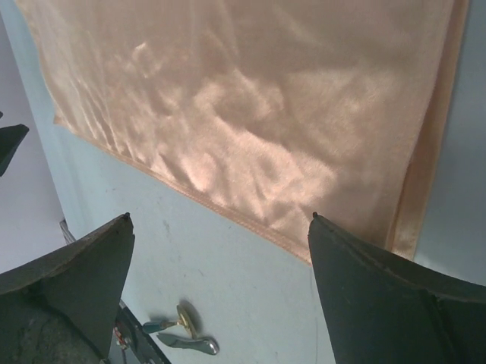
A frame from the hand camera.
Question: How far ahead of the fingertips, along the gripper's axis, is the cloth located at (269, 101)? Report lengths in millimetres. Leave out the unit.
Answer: 50

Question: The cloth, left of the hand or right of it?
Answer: right

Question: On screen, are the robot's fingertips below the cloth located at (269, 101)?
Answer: yes

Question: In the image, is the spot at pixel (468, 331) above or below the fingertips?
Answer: below

